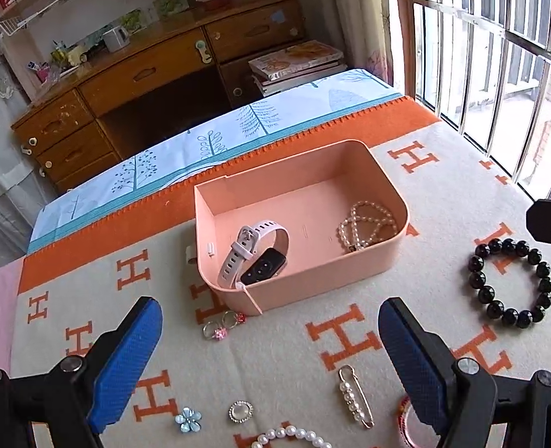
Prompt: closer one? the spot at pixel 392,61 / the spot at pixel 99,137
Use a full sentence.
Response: Of the two, the spot at pixel 392,61 and the spot at pixel 99,137, the one nearest the camera is the spot at pixel 392,61.

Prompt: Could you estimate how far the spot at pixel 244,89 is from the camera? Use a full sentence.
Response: The picture puts the spot at pixel 244,89 at a depth of 105.1 cm.

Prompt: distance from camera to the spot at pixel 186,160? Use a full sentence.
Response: Measured from the camera, the spot at pixel 186,160 is 42.7 cm away.

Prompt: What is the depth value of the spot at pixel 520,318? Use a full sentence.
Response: From the lens, the spot at pixel 520,318 is about 18.1 cm away.

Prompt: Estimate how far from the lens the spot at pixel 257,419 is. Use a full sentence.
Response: The picture puts the spot at pixel 257,419 at a depth of 20.0 cm.

